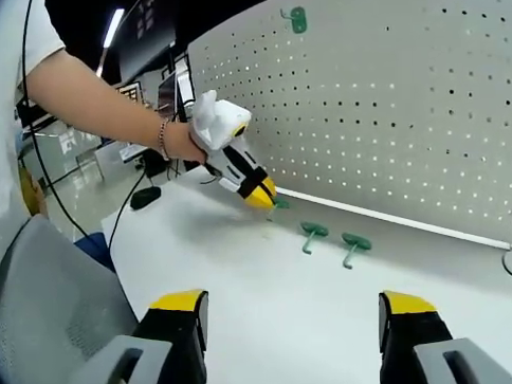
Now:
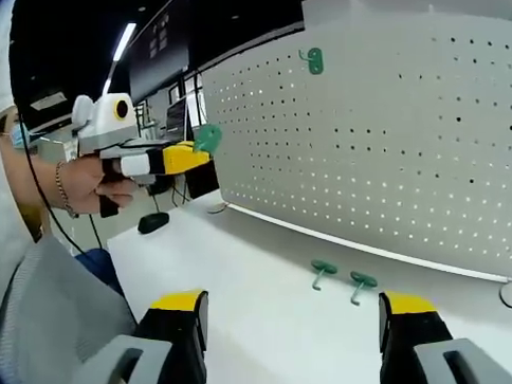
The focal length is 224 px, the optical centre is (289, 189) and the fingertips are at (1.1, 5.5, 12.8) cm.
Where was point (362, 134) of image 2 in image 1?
[351, 107]
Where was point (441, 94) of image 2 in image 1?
[433, 63]
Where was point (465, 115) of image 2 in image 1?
[459, 88]
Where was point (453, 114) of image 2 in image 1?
[445, 86]
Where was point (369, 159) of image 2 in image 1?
[359, 132]
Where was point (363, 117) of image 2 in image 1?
[352, 89]
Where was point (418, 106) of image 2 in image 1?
[408, 73]
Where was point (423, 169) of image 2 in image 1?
[415, 141]
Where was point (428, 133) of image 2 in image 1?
[420, 105]
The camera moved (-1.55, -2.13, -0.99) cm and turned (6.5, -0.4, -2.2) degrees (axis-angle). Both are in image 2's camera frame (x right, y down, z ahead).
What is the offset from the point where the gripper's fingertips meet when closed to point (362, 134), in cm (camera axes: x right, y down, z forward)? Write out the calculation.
In image 1: (351, 107)
Lens distortion: too large to triangulate
Depth by eye ≈ 30.7 cm
Right of the camera ≈ 10.6 cm
Down from the camera ≈ -7.9 cm
From the fingertips = (right, down, depth) - fingertips = (10.6, -7.9, 30.7) - (1.1, 5.5, 12.8) = (9.5, -13.4, 17.9) cm
Between the fingers? no
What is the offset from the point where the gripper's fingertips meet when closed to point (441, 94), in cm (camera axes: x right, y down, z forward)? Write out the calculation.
In image 1: (433, 63)
Lens distortion: too large to triangulate
Depth by eye ≈ 21.4 cm
Right of the camera ≈ 19.0 cm
Down from the camera ≈ -11.8 cm
From the fingertips = (right, down, depth) - fingertips = (19.0, -11.8, 21.4) - (1.1, 5.5, 12.8) = (17.9, -17.3, 8.6) cm
Between the fingers? no
